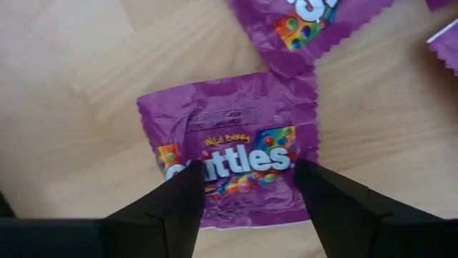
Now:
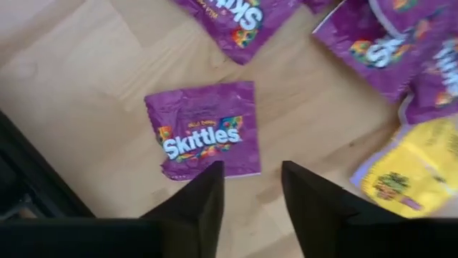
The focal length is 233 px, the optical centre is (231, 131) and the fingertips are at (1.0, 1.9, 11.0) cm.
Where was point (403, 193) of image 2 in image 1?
out of view
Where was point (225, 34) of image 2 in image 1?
[266, 21]
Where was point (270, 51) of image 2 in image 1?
[339, 65]
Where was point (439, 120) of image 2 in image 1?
out of view
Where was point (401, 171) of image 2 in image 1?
out of view
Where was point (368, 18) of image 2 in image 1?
out of view
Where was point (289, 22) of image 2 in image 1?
[381, 18]
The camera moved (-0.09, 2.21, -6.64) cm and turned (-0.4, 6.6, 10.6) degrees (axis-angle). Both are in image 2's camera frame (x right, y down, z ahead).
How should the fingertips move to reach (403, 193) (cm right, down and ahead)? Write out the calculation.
In image 1: out of view, so can't triangulate
Depth by eye ≈ 18.4 cm
Right of the camera ≈ 13.8 cm
Down from the camera ≈ 5.0 cm
From the fingertips = (right, down, depth) - fingertips = (13.8, 5.0, 18.4) - (1.0, 1.9, 11.0) = (12.8, 3.1, 7.4) cm
Would the fingertips close on that exact spot? no
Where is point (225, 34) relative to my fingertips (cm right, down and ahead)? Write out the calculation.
In image 1: (266, 21)
Lens distortion: small
Corrected for the turn = (266, 21) rotated by (0.4, -6.6, -10.6) degrees = (218, 18)
Parallax in y = 18 - 34 = -16 px
Pixels from centre = 18 - 131 = -113 px
Depth = (focal length × move down - pixels from centre × move ahead) / parallax = (233 × 2.21 - (-113) × (-6.64)) / (-16) = (514.93 - 750.32) / (-16) = -235.39 / (-16) = 14.7 cm
Right of the camera = (x - centre x) × depth / focal length = (225 - 231) × 14.7 / 233 = -0.4 cm
Down from the camera = (y - centre y) × depth / focal length = (34 - 131) × 14.7 / 233 = -6.1 cm
From the fingertips = (right, down, depth) - fingertips = (-0.4, -6.1, 14.7) - (1.0, 1.9, 11.0) = (-1.4, -8.0, 3.7) cm
Would the fingertips close on that exact spot? no
